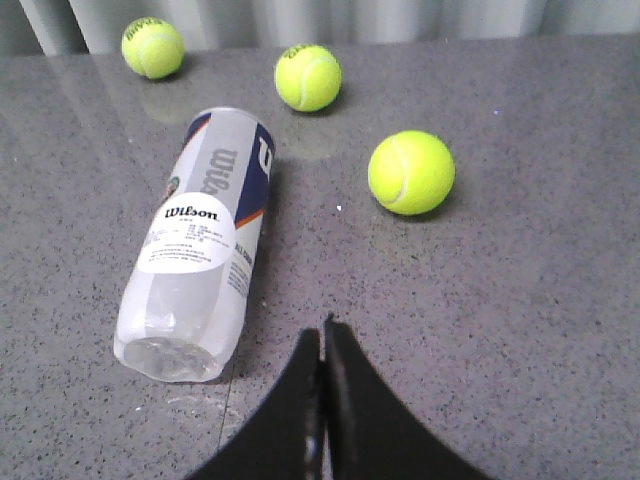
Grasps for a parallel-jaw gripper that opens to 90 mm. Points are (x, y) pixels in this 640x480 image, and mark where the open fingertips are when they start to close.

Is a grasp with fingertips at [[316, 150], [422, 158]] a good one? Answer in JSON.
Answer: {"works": false, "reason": "finger_hits_object"}

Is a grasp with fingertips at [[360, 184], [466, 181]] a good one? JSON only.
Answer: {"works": true}

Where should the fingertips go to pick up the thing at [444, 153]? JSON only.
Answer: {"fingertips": [[354, 173], [469, 178]]}

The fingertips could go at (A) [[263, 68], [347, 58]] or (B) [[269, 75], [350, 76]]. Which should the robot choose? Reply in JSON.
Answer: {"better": "B", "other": "misses"}

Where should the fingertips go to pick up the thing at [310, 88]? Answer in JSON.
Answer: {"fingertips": [[264, 85], [352, 75]]}

